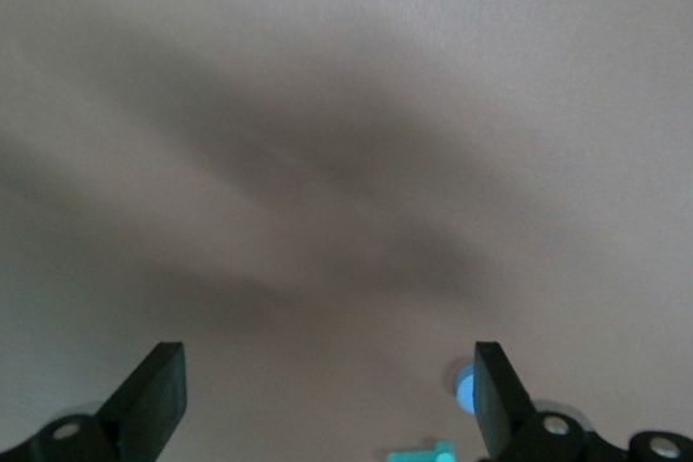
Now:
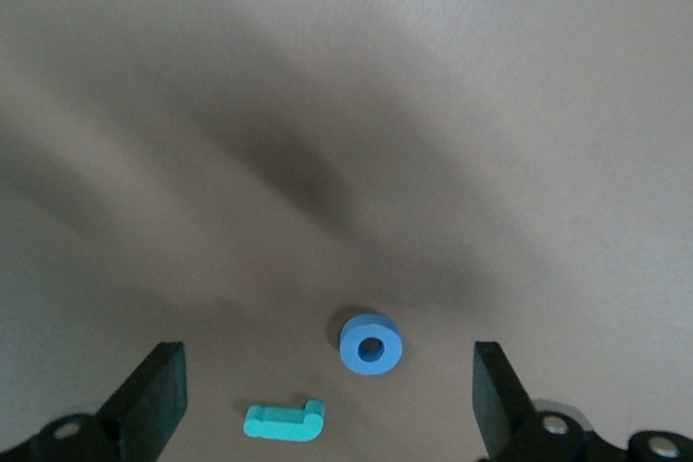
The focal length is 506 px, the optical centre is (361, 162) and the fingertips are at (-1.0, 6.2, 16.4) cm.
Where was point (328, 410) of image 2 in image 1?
[456, 448]
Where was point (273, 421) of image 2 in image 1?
out of view
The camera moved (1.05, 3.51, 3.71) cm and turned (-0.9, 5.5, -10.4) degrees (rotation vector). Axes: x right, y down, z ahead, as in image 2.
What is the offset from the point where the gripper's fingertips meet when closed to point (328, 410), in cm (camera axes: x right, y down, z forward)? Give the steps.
Same point in image 1: (456, 448)
Lens distortion: small
Without the rotation = (456, 448) rotated by (0.9, -5.5, 10.4) degrees = (355, 443)
Disparity in y = 443 - 410 = 33 px
Pixels from centre = 443 - 162 = 281 px
Depth = (focal length × move down - pixels from centre × move ahead) / disparity = (506 × 3.51 - 281 × 3.71) / 33 = (1776.06 - 1042.51) / 33 = 733.55 / 33 = 22.2 cm
Right of the camera = (x - centre x) × depth / focal length = (328 - 361) × 22.2 / 506 = -1.4 cm
Down from the camera = (y - centre y) × depth / focal length = (410 - 162) × 22.2 / 506 = 10.9 cm
Offset = (right, down, depth) - fingertips = (-1.4, 10.9, 22.2) - (-1.0, 6.2, 16.4) = (-0.4, 4.7, 5.8) cm
Between the fingers? no
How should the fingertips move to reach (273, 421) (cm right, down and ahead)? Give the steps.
Same point in image 1: out of view, so can't triangulate
Estimated depth ≈ 20.8 cm
Right of the camera = (x - centre x) × depth / focal length = (273 - 361) × 20.8 / 506 = -3.6 cm
Down from the camera = (y - centre y) × depth / focal length = (421 - 162) × 20.8 / 506 = 10.6 cm
Offset = (right, down, depth) - fingertips = (-3.6, 10.6, 20.8) - (-1.0, 6.2, 16.4) = (-2.6, 4.4, 4.4) cm
Between the fingers? no
